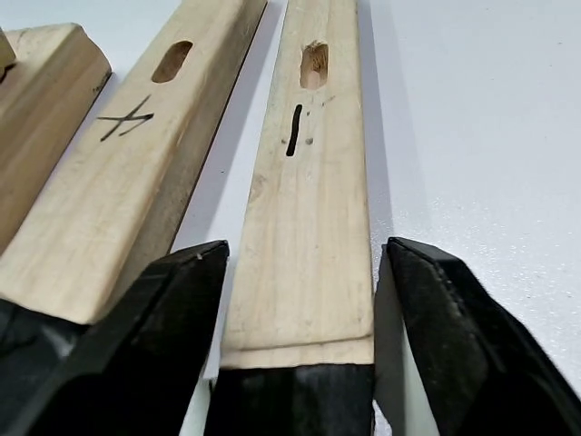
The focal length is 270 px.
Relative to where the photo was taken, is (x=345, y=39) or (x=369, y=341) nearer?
(x=369, y=341)

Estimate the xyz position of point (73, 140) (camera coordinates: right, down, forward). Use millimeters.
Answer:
(-123, -50, 149)

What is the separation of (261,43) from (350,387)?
197 mm

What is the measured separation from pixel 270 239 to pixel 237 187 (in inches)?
1.92

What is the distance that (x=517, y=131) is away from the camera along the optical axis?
12.1cm

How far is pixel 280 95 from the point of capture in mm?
115

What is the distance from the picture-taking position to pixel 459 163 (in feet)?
0.385

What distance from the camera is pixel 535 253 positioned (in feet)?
0.320

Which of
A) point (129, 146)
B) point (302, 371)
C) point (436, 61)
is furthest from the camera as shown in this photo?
point (436, 61)

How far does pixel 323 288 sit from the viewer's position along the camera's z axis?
7.7 cm

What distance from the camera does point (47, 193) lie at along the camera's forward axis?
0.105m

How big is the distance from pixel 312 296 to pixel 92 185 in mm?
91

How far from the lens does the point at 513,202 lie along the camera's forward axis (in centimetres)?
10.7

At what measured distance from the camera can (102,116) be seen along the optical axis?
0.124 meters

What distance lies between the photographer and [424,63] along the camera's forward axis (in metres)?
0.146

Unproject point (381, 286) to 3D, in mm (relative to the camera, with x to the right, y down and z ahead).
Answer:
(31, 20, 102)

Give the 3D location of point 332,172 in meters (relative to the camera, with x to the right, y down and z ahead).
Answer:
(0.012, -0.021, 0.096)

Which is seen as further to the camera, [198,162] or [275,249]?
[198,162]

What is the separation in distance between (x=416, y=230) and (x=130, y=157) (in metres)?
0.115

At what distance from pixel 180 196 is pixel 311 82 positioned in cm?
7.6

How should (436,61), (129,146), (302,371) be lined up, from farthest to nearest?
(436,61)
(129,146)
(302,371)

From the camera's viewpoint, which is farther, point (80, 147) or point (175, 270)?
point (80, 147)
